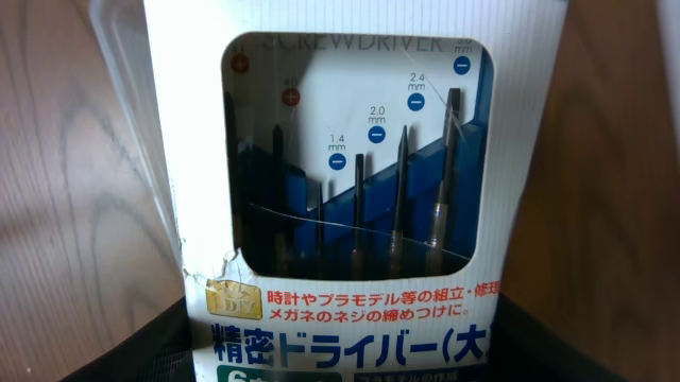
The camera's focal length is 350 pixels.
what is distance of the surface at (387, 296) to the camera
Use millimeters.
~71 mm.

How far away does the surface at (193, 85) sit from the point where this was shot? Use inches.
~2.4 in.

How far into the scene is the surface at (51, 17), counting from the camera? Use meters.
~0.308 m.

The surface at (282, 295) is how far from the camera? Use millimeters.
~71 mm.

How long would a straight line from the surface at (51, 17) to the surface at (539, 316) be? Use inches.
~21.9 in.

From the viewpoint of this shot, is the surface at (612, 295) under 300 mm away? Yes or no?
No.

